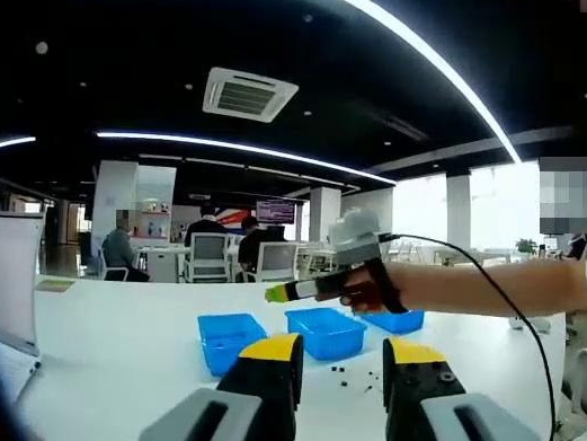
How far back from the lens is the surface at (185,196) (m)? 5.25 metres
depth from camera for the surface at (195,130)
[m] 3.44 metres
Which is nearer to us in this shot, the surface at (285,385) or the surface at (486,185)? the surface at (285,385)
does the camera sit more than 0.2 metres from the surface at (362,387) yes
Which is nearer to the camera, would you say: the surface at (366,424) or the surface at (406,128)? the surface at (366,424)
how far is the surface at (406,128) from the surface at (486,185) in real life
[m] 2.25 metres
